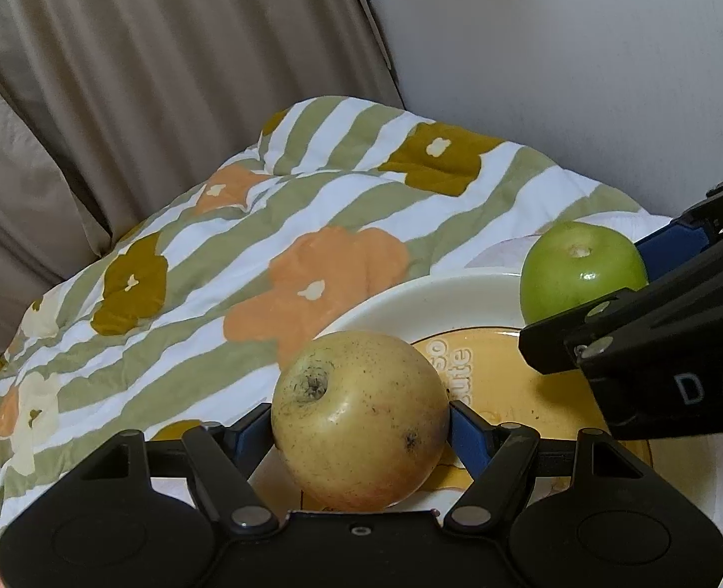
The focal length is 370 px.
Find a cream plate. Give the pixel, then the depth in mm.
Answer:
[417,297], 190 mm

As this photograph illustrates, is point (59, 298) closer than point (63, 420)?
No

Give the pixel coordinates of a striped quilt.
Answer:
(248, 237)

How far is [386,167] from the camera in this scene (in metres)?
0.718

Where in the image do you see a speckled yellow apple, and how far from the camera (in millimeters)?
(360, 417), 114 millimeters

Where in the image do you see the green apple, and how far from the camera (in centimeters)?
(583, 270), 11.0 centimeters

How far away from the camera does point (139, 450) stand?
0.247 feet

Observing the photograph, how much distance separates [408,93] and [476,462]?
4.183ft

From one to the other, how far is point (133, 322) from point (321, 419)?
0.703m

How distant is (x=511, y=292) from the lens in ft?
0.582

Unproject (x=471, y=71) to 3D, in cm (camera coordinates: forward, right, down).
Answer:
(83.3, 28.8, -59.5)

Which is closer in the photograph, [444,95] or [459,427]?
[459,427]

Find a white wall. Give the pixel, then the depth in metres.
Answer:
(592, 77), 0.540 metres

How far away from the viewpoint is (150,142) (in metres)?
0.927

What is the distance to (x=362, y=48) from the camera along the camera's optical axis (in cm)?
102.4

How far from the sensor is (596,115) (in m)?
0.597

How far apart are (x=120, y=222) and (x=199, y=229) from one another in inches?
19.63

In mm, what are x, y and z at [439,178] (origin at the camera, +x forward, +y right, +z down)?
(632, 138, -207)

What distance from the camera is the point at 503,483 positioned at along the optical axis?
0.068 metres

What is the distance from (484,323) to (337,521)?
5.82 inches

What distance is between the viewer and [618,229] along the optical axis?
0.210 meters
